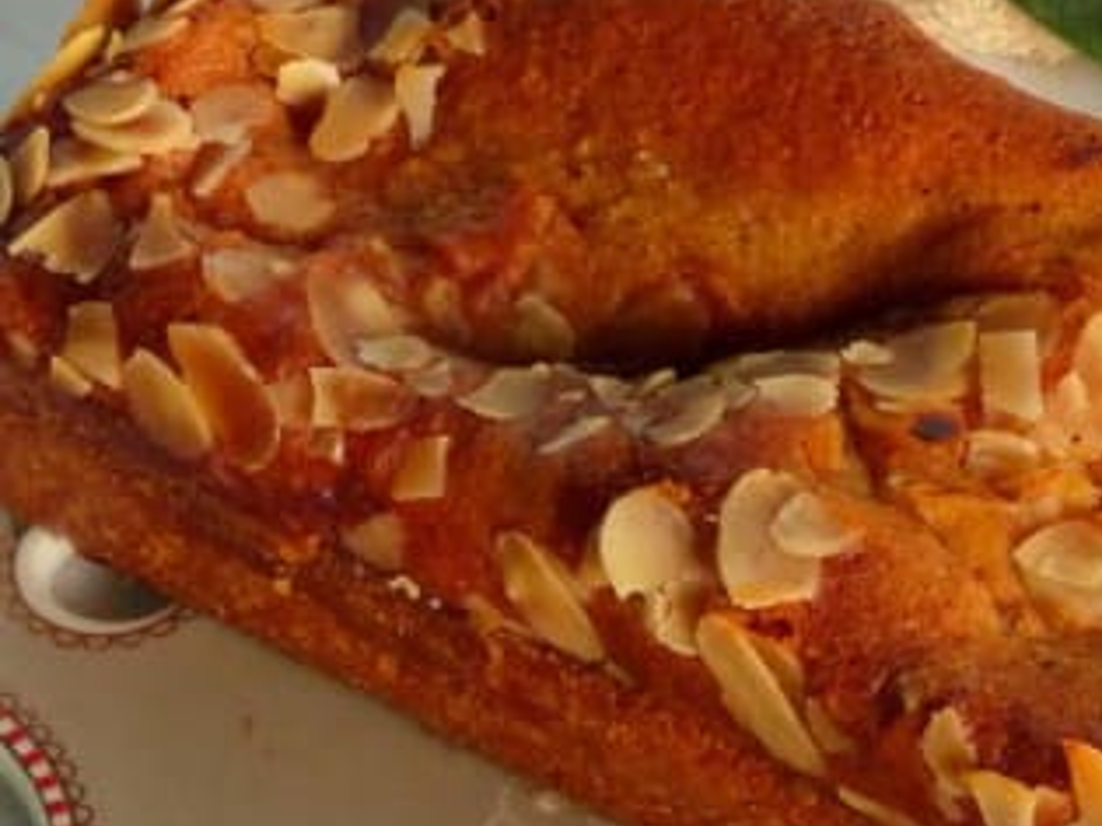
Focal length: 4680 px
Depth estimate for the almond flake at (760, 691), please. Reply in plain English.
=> The picture puts the almond flake at (760, 691) at a depth of 49 cm.
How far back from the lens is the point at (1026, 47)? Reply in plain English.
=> Measured from the camera, the point at (1026, 47) is 63 cm away.
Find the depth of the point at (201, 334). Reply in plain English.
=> From the viewpoint of this photo, the point at (201, 334) is 51 cm away.
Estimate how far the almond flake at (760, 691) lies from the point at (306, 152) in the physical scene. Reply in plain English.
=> The real-world distance between the point at (306, 152) and the almond flake at (760, 691) is approximately 9 cm.
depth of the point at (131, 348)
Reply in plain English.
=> The point at (131, 348) appears at a camera distance of 52 cm.
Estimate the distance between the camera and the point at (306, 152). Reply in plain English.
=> The point at (306, 152) lies at roughly 53 cm from the camera.
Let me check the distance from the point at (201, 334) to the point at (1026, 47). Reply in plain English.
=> The actual distance between the point at (201, 334) and the point at (1026, 47) is close to 15 cm.
